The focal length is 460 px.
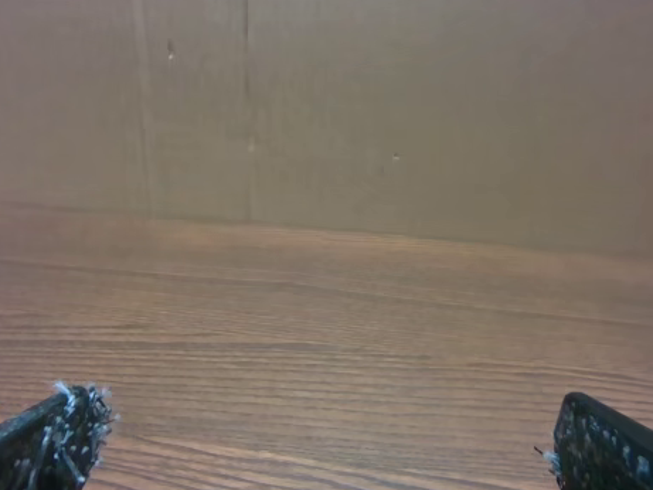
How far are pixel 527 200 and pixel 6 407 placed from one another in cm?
58.5

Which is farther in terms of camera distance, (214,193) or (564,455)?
(214,193)

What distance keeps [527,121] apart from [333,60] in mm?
248

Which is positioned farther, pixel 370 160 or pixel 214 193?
pixel 214 193

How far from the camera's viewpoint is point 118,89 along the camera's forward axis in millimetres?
603

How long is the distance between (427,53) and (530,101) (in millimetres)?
137

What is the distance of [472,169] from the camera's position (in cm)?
58.7

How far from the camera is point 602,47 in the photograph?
51.2cm

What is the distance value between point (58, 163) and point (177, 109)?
0.665 feet

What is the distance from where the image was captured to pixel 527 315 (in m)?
0.46

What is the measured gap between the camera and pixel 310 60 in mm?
559

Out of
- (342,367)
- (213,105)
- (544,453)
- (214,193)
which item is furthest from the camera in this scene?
(214,193)

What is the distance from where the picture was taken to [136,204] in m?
0.67

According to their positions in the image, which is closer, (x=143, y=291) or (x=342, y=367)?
(x=342, y=367)

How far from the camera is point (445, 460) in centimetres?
30.2

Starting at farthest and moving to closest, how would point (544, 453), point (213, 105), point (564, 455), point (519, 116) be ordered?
point (213, 105)
point (519, 116)
point (544, 453)
point (564, 455)

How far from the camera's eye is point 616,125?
543 mm

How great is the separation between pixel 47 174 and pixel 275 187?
33.6 centimetres

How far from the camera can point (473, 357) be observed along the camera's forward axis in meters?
0.40

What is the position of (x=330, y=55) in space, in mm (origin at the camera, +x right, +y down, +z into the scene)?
(5, -228, 554)

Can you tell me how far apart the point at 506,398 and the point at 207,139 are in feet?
1.56

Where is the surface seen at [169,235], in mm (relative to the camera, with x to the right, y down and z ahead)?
(-205, -12, 605)

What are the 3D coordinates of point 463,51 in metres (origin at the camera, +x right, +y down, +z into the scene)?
(0.161, -0.226, 0.533)
